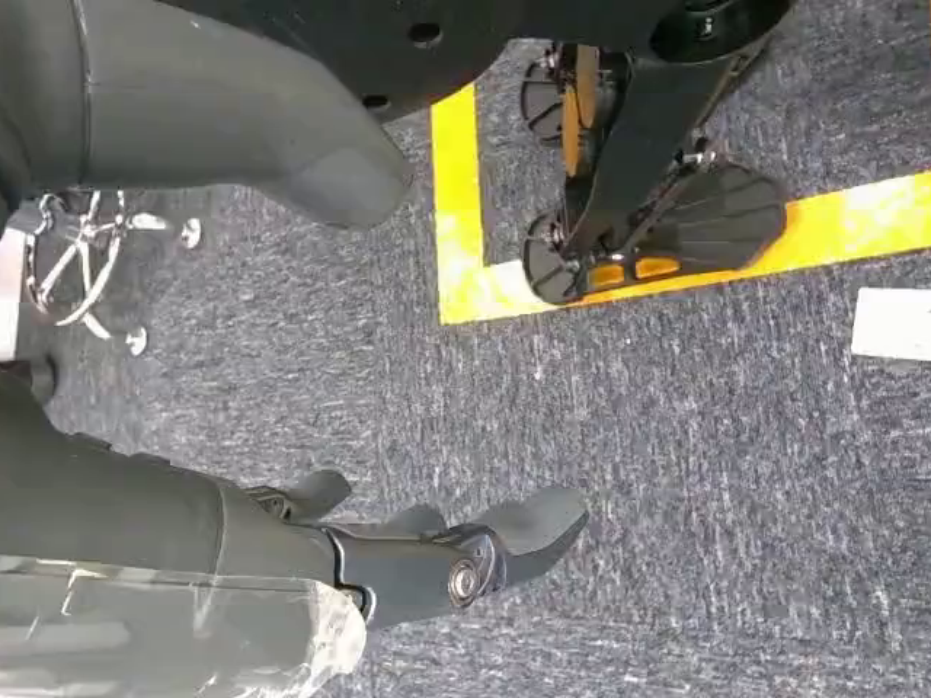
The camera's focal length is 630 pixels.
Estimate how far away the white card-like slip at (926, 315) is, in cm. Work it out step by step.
Real span: about 5.7 cm
Opposite edges: (923, 361), (928, 290)
Span in the image = sqrt((928 - 923)^2 + (361 - 290)^2) = 71 px
Depth = focal length * real span / span in the image = 630 * 5.7 / 71 = 50.6 cm
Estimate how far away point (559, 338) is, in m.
0.665
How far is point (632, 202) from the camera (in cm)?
44.1
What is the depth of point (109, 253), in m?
1.115
